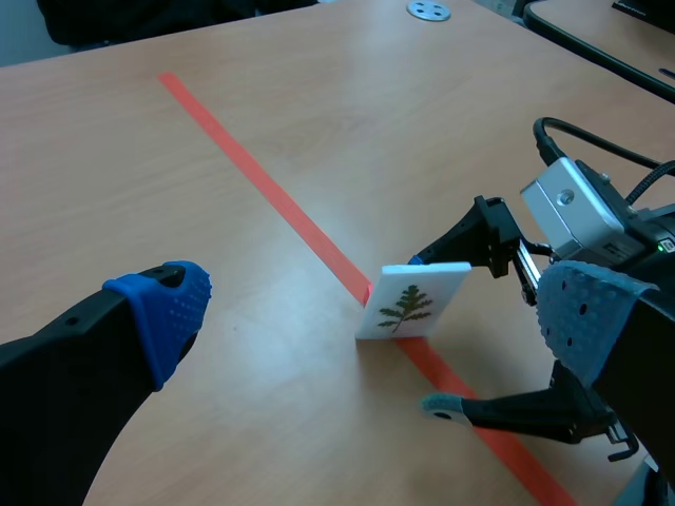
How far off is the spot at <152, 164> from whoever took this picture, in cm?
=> 38.0 cm
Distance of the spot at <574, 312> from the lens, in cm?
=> 9.1 cm
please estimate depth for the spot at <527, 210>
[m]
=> 0.403 m
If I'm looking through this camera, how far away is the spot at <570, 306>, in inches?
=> 3.6 in
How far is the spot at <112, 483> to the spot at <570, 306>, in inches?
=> 10.2 in
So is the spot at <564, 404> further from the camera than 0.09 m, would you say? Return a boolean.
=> True
